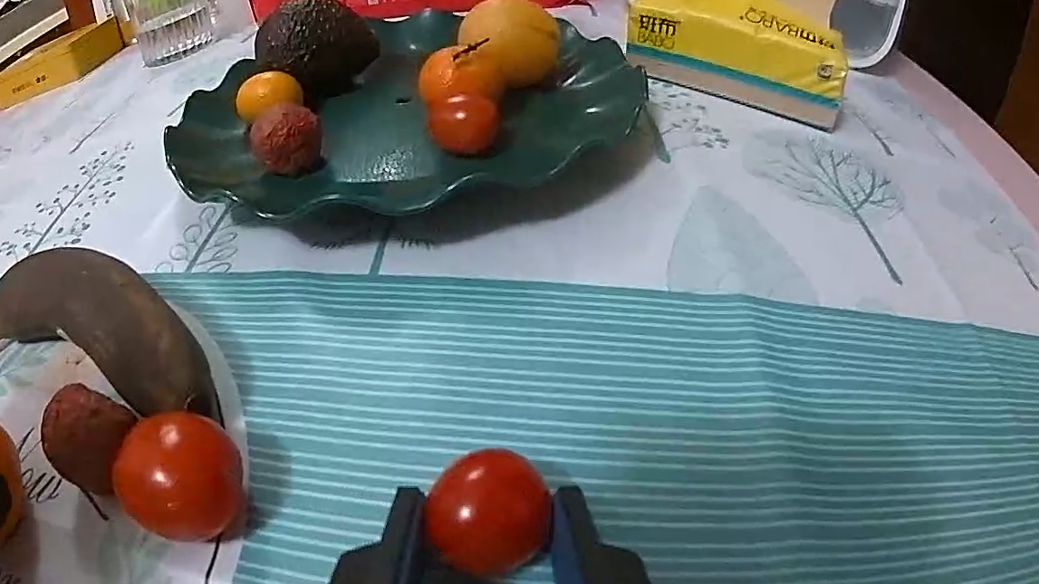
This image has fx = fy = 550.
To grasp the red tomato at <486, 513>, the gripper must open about 0.027 m.
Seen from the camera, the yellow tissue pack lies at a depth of 0.250 m.
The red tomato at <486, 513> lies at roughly 0.110 m from the camera.
